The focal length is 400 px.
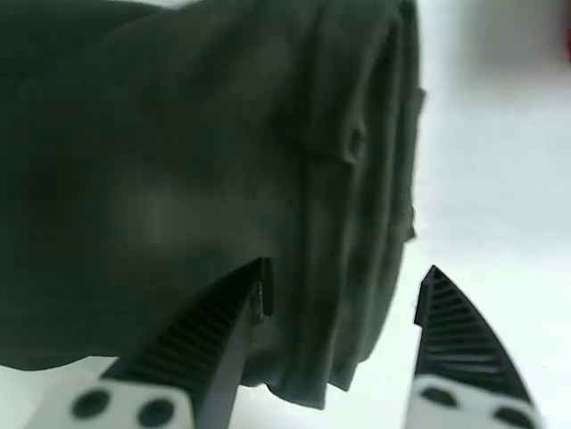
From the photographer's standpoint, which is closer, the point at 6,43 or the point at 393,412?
the point at 6,43

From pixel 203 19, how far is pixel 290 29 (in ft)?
0.093

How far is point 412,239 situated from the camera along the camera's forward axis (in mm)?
175

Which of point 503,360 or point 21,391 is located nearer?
point 503,360

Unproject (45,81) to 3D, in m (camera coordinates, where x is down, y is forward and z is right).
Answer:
(-0.046, 0.139, -0.086)

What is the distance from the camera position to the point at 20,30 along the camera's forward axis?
0.440ft

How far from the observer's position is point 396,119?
147 millimetres

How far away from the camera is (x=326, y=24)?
0.437 feet

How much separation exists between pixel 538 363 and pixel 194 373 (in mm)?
195

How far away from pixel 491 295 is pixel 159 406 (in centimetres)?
16.4

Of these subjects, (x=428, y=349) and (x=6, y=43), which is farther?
(x=6, y=43)

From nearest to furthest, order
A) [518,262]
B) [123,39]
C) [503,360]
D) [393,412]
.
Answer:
[503,360]
[123,39]
[518,262]
[393,412]

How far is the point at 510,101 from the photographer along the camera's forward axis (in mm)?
146

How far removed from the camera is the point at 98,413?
0.070m

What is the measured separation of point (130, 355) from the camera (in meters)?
0.089

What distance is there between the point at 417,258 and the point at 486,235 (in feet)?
0.098

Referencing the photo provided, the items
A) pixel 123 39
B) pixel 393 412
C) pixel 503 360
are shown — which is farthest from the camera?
pixel 393 412

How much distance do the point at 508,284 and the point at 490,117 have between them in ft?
0.265

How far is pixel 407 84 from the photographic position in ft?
0.470

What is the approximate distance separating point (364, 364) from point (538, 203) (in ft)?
0.373

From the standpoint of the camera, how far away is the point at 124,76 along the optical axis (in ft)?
0.454

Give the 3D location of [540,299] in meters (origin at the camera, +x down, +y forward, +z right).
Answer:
(0.040, 0.188, 0.115)

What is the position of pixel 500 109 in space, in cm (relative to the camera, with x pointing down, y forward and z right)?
(-3.8, 14.7, 7.5)
